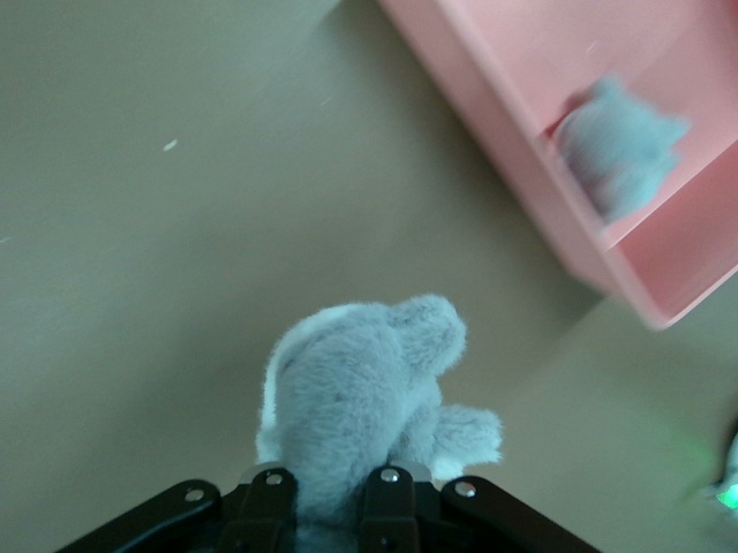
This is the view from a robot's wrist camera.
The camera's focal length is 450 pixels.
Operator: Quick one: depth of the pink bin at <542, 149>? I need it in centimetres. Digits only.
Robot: 26.0
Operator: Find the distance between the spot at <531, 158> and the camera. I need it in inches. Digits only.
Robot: 10.8
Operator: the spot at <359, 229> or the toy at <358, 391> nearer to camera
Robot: toy at <358, 391>
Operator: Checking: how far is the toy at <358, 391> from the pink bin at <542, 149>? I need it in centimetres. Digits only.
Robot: 20.1
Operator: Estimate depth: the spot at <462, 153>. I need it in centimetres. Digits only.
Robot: 34.1
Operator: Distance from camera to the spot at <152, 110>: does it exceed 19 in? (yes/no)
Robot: No.
